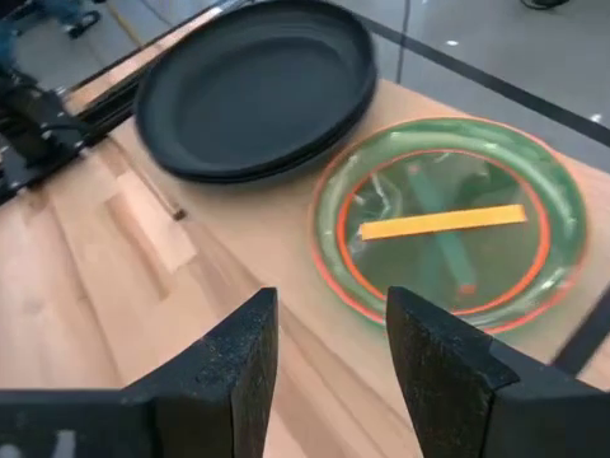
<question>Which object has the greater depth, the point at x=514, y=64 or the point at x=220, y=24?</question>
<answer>the point at x=514, y=64</answer>
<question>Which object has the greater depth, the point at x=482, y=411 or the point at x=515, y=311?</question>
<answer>the point at x=515, y=311</answer>
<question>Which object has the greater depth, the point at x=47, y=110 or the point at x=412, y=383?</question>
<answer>the point at x=47, y=110</answer>
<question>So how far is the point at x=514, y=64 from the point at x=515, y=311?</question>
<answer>about 192.1 centimetres</answer>
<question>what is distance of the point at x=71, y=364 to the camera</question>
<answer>about 42.9 centimetres</answer>
